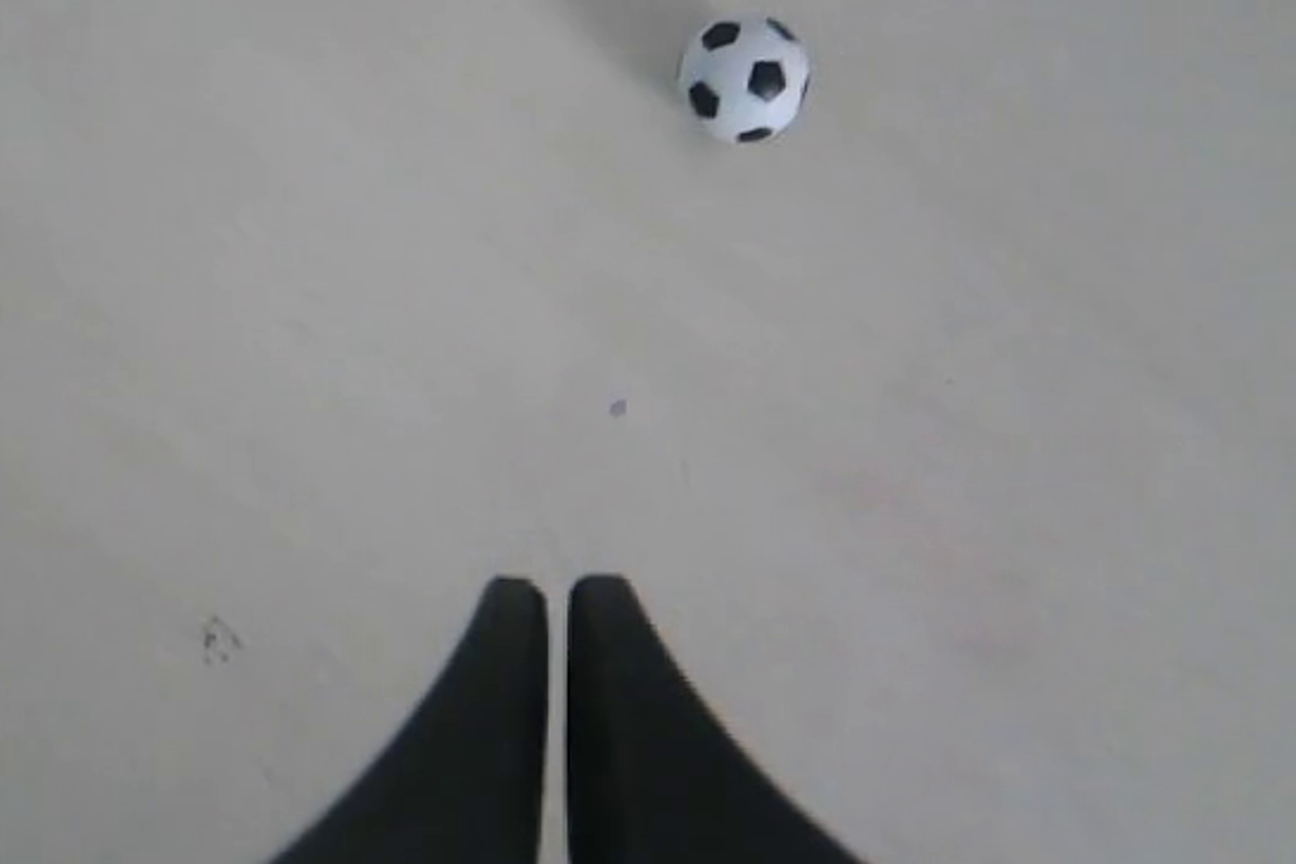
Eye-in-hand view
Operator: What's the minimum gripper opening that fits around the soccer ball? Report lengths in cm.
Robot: 3.5
